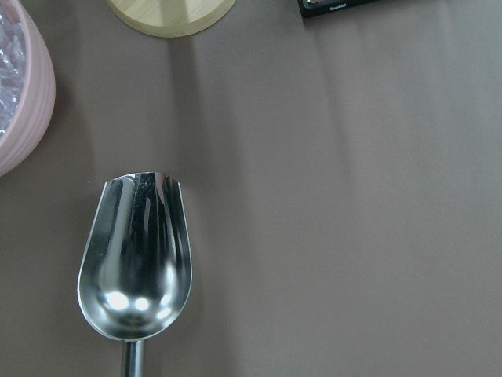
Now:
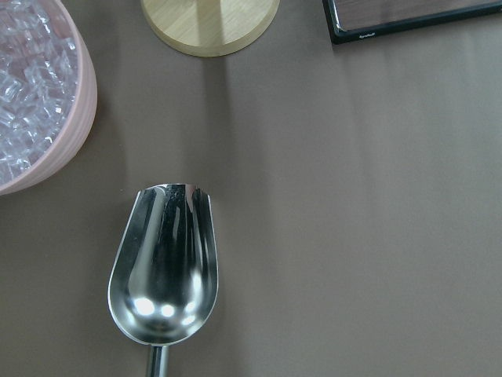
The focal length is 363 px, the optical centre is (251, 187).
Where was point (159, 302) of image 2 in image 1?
[133, 296]
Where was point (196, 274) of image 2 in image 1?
[170, 266]
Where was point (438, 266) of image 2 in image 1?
[421, 244]
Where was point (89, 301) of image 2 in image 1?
[61, 298]
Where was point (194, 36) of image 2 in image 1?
[156, 16]
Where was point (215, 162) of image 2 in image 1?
[186, 148]
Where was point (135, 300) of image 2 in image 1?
[107, 295]
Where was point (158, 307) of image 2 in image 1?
[131, 301]
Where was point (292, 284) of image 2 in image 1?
[272, 270]
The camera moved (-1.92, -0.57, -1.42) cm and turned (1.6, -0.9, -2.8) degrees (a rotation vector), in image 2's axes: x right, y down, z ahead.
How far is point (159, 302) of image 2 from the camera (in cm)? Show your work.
In image 1: (133, 296)
Lens distortion: small
Without the rotation = (133, 296) rotated by (-1.6, 0.9, 2.8) degrees = (133, 301)
Shift in x = 133 - 159 = -26 px
Pixels from centre = 133 - 251 = -118 px
Depth = (focal length · move right - pixels from centre · move ahead) / shift = (363 · (-1.92) - (-118) · (-1.42)) / (-26) = (-696.96 - 167.56) / (-26) = -864.52 / (-26) = 33.3 cm
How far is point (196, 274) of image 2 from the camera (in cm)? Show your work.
In image 1: (170, 266)
Lens distortion: small
Without the rotation = (170, 266) rotated by (-1.6, 0.9, 2.8) degrees = (171, 272)
Shift in x = 171 - 196 = -25 px
Pixels from centre = 171 - 251 = -80 px
Depth = (focal length · move right - pixels from centre · move ahead) / shift = (363 · (-1.92) - (-80) · (-1.42)) / (-25) = (-696.96 - 113.6) / (-25) = -810.56 / (-25) = 32.4 cm
